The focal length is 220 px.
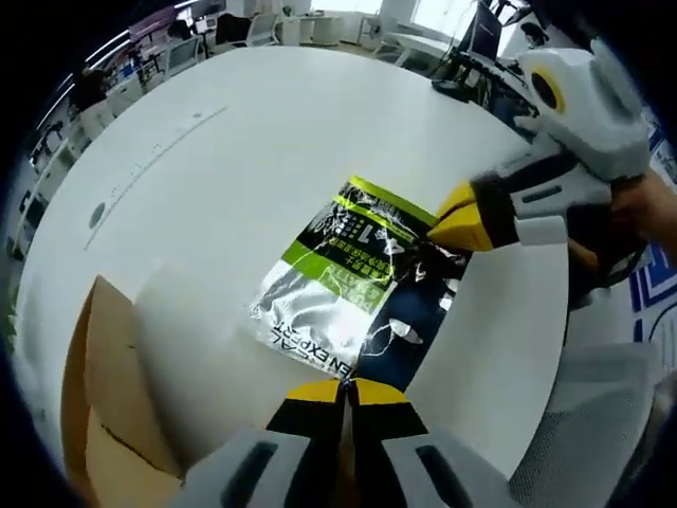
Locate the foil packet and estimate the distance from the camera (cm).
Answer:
[344, 280], 13.9 cm

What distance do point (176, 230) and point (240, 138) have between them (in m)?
0.132

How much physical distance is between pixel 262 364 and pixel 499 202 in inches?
6.99

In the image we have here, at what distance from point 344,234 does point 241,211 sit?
0.092m

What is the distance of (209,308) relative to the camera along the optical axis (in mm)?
138

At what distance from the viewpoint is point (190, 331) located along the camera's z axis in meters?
0.130

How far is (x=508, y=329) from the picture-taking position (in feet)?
0.532

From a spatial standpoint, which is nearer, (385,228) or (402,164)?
(385,228)

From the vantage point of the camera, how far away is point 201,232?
15.6 cm

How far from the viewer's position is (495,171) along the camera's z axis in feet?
0.398

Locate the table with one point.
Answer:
[233,159]

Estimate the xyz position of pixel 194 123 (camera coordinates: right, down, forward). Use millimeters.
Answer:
(-229, -226, 210)

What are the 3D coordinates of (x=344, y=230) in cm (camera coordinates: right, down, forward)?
(-0.3, -3.2, 15.5)

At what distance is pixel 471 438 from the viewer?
12.5 centimetres

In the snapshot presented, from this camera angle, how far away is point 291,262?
0.459 feet

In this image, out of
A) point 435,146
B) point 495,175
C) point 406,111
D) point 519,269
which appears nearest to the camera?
point 495,175

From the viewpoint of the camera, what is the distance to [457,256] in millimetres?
150

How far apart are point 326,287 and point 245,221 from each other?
91 mm

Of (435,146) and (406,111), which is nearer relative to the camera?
(435,146)
